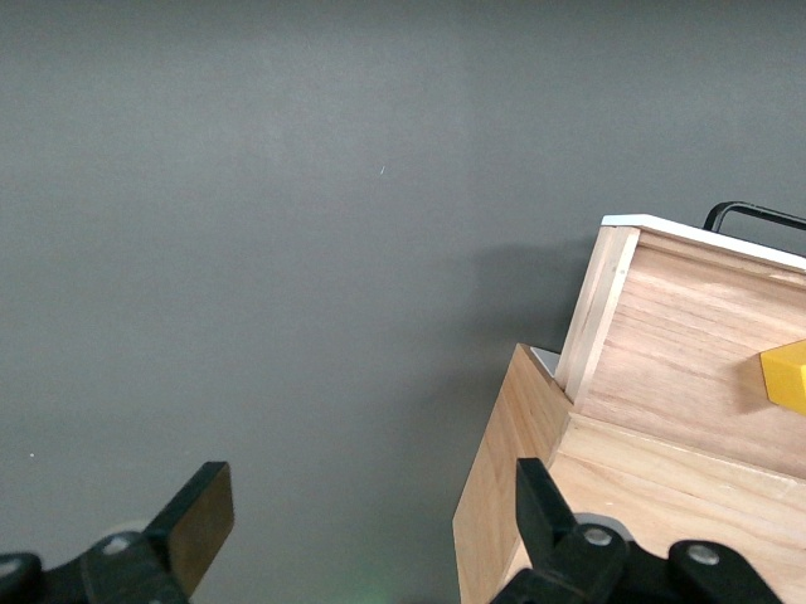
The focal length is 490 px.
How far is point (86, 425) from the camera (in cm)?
62.4
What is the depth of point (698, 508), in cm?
39.2
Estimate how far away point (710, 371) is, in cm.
45.4
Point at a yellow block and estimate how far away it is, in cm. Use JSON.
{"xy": [782, 364], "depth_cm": 41.8}
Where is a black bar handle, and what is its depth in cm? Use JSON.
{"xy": [720, 210], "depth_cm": 39.8}
